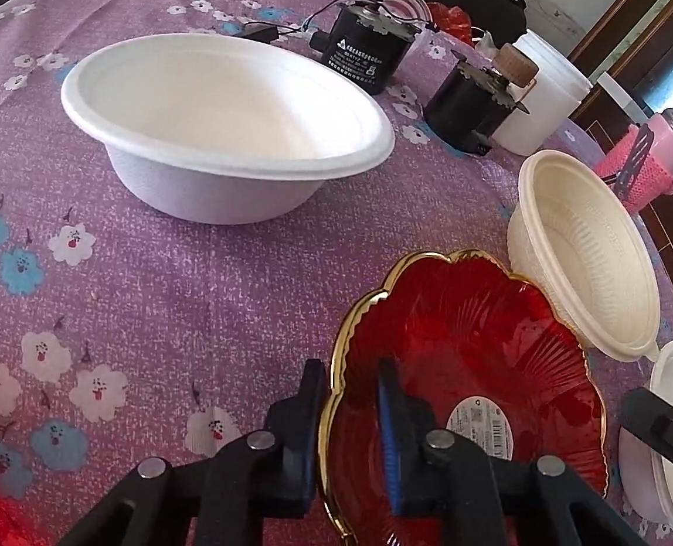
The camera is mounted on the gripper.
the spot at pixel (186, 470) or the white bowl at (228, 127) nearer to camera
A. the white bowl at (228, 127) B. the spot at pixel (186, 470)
B

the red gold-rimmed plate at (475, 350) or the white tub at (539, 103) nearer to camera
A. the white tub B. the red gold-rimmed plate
B

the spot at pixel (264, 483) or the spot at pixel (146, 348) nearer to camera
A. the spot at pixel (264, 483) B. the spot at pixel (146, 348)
A

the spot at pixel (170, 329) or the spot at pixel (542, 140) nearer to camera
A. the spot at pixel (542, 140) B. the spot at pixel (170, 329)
B

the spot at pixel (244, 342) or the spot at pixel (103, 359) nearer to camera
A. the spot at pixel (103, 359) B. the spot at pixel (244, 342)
A

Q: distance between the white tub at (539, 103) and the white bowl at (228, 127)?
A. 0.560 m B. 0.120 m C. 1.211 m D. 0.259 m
D

